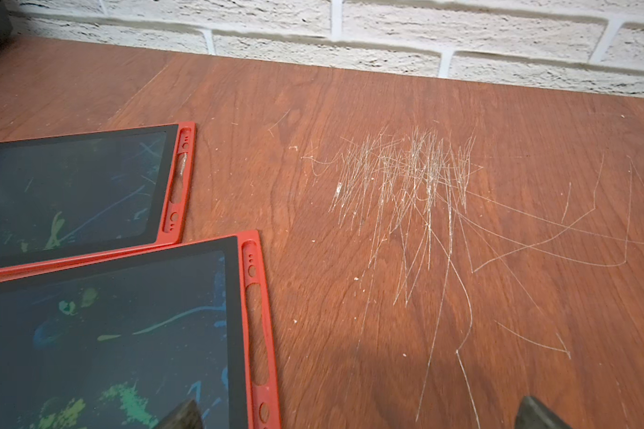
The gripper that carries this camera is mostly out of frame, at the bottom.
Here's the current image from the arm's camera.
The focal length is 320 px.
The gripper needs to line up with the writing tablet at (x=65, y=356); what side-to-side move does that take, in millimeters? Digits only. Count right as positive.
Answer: -161
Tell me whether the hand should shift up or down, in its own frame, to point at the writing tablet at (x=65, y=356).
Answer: down
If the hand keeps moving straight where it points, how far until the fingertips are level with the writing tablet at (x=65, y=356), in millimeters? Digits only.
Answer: 61
